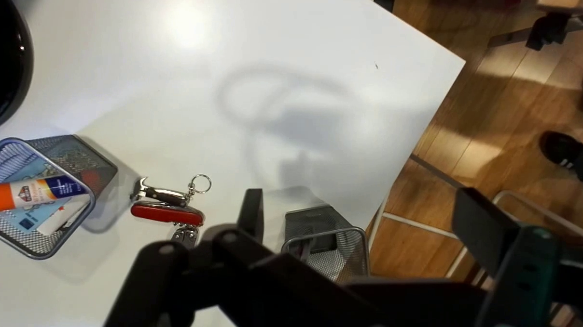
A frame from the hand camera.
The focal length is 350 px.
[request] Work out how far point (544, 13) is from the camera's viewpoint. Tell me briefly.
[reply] Its depth is about 48.6 centimetres.
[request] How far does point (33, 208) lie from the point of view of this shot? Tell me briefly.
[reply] Maybe 37.9 centimetres.
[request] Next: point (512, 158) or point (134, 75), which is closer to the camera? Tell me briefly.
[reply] Point (134, 75), by the look of it.
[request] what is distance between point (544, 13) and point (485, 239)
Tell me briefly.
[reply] Estimated: 50.4 centimetres.
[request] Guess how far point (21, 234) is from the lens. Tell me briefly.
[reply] 37.8 centimetres, roughly.
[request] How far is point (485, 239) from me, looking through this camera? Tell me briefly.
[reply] About 13.4 centimetres.
